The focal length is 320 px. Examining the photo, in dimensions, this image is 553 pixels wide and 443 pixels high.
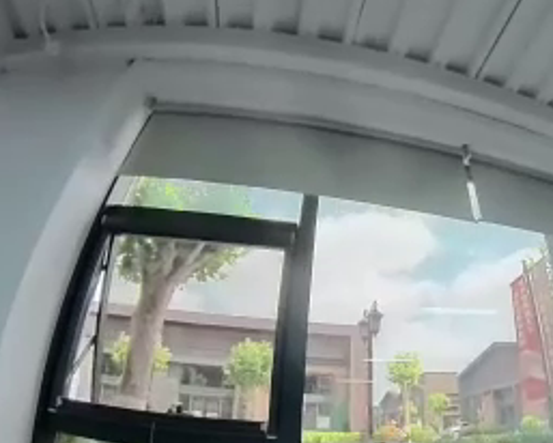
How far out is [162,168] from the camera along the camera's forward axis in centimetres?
154.6

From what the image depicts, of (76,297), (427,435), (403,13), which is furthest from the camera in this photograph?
(403,13)

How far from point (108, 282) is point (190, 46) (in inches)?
46.30

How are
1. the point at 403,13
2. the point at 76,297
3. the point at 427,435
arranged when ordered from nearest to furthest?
1. the point at 427,435
2. the point at 76,297
3. the point at 403,13

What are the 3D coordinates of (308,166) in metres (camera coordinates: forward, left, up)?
(1.553, -0.145, 0.260)

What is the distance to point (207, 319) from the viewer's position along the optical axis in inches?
50.00

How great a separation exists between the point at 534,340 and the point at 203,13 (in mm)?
2372

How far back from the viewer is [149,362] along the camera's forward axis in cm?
119.0

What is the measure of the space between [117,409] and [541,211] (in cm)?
221.7

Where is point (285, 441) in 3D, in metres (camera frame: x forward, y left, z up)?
(0.919, 0.007, -0.709)

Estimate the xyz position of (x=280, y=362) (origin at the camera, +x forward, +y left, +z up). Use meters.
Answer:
(1.074, 0.001, -0.486)

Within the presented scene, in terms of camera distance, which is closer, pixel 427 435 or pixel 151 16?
pixel 427 435

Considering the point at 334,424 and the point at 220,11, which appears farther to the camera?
the point at 220,11

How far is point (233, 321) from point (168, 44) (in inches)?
54.84

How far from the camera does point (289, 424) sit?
0.950 meters

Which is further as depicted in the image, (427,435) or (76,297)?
(76,297)

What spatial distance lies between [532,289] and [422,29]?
148.0cm

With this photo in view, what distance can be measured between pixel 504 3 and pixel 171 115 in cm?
179.1

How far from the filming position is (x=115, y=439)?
37.68 inches

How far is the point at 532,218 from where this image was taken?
4.680 ft

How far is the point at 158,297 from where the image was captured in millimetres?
1332

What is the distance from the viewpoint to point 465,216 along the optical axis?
1.411 metres

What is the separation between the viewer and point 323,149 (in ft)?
5.319
